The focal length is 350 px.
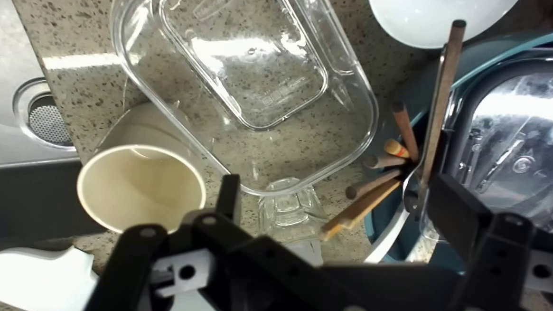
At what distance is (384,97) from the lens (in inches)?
14.06

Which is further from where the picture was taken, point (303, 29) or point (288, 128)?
point (288, 128)

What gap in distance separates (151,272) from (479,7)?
28.3cm

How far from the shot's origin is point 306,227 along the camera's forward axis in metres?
0.389

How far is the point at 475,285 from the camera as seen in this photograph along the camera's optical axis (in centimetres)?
7.9

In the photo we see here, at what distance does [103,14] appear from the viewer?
270mm

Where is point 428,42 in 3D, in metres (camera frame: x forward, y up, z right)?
(0.264, 0.086, 0.115)

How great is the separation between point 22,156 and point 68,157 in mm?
61

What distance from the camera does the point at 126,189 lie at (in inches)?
11.73

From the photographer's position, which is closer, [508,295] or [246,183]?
[508,295]

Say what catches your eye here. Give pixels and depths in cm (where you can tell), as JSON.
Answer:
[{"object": "cream mug", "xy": [141, 189], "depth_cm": 31.3}, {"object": "longer brown stick", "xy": [443, 89], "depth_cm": 19.5}, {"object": "clear plastic container", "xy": [250, 173]}]

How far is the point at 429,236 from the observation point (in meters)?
0.335

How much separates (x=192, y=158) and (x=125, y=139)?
48 millimetres

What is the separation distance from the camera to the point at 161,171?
13.10 inches

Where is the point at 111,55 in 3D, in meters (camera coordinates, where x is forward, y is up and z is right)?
(0.289, 0.084, -0.138)

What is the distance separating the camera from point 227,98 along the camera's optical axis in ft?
1.077

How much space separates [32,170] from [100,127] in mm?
263
